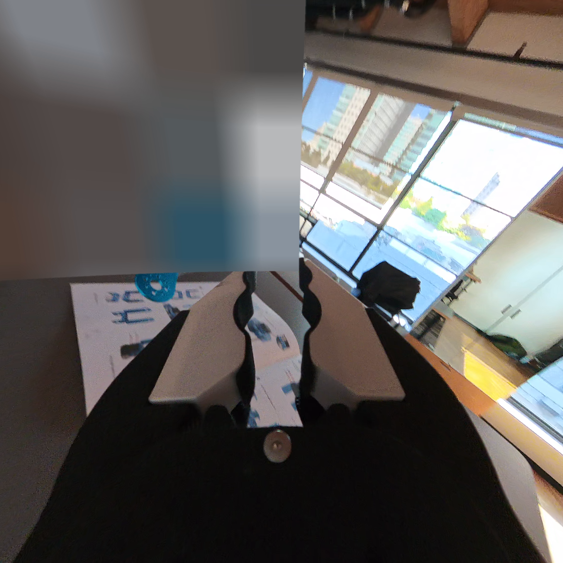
Query: In the actual world, the black chair at pixel (390, 288) is how far from the point at (93, 333)?
A: 1.25m
B: 2.70m
Result: B
Query: Where along the depth axis is the black chair at pixel (390, 288), counting from the camera?
A: 15.94m
B: 2.58m
C: 4.74m
D: 8.69m
Result: B
Query: Check: the point at (12, 548) nearer than 0.4m to camera?
A: No
B: Yes
Result: B
Query: If you measured straight from the point at (192, 427) to the point at (440, 17) with a ruler, what would you get?
A: 9.16m
B: 4.24m
Result: B
Query: What's the range from the camera to the point at (93, 333)?
A: 0.27m
B: 0.15m
Result: A
